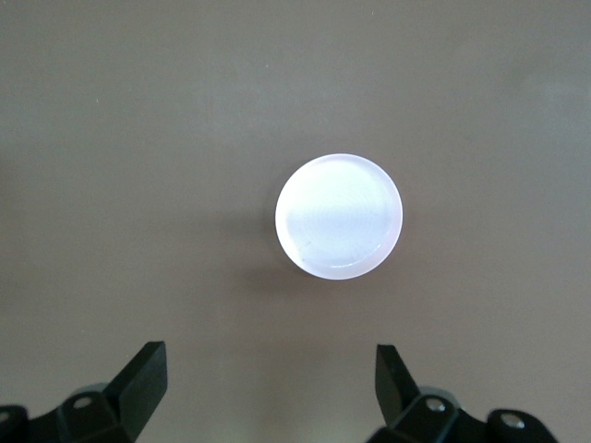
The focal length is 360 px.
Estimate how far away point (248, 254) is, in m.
0.541
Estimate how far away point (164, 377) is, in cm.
15.3
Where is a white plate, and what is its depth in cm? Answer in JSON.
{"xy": [339, 205], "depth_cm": 53.1}
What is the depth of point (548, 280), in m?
0.564
